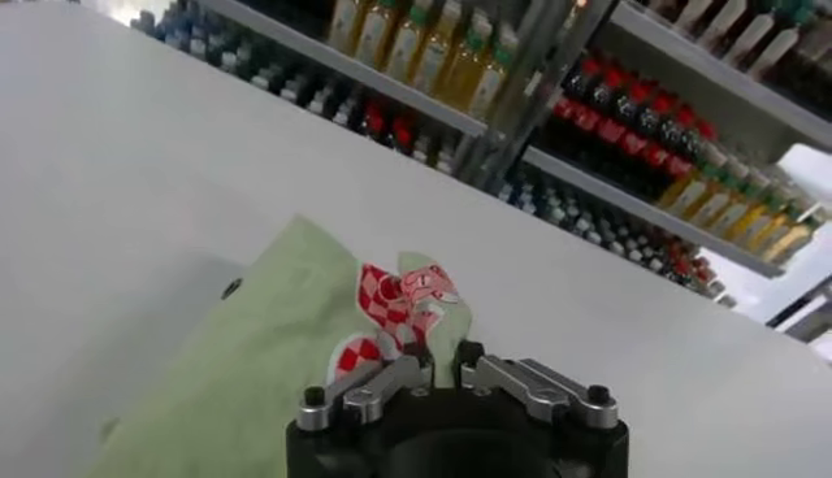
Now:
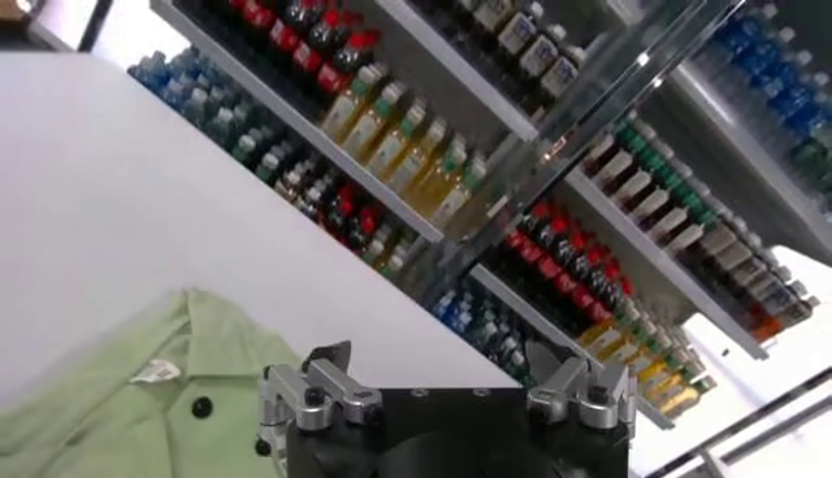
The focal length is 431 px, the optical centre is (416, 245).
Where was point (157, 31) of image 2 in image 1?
out of view
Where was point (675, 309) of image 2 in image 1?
[765, 148]
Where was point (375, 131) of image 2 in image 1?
[385, 29]
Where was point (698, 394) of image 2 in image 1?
[810, 231]
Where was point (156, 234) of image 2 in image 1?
[171, 163]
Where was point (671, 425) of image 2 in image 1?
[780, 271]
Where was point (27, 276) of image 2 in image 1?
[43, 223]
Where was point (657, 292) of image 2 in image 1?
[741, 133]
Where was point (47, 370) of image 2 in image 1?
[88, 309]
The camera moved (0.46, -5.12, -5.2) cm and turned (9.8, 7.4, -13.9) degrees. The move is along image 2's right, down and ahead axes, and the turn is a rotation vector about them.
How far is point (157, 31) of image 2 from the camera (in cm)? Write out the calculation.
In image 1: out of view, so can't triangulate
Estimated depth ≈ 145.2 cm
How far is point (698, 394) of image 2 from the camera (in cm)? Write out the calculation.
In image 1: (810, 231)
Lens distortion: small
Corrected for the turn = (810, 231) rotated by (-9.8, -7.4, 13.9) degrees = (711, 384)
Shift in x = 711 - 698 = 13 px
Pixels from centre = 711 - 416 = 295 px
Depth = (focal length × move right - pixels from centre × move ahead) / shift = (431 × 0.46 - 295 × (-5.2)) / 13 = (198.26 - (-1534)) / 13 = 1732.26 / 13 = 133.3 cm
